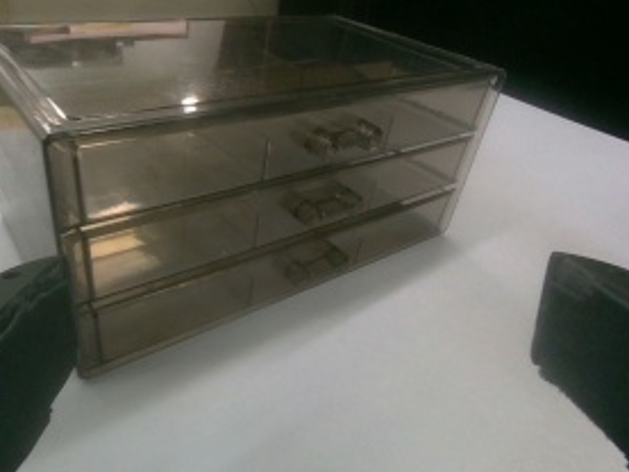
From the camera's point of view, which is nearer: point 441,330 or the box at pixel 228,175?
The box at pixel 228,175
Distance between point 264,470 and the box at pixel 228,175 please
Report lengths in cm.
About 10.7 centimeters
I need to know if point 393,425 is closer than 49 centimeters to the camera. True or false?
True
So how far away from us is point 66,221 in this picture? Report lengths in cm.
About 14.6 centimeters
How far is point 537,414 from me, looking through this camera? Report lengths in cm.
About 21.9 centimeters
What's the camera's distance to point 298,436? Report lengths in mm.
About 184 millimeters
